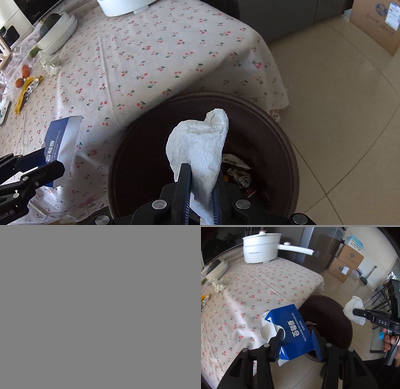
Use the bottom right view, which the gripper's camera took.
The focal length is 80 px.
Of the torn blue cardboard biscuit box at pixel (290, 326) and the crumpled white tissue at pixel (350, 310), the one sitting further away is the crumpled white tissue.
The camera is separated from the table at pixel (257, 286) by 23 centimetres.
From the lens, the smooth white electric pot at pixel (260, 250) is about 26 centimetres away.
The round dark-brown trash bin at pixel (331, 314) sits 36 centimetres from the camera.
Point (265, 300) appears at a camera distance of 21 centimetres.
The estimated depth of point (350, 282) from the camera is 119 centimetres.
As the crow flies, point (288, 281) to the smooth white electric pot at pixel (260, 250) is 24 centimetres.
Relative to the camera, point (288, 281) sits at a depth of 28 centimetres.
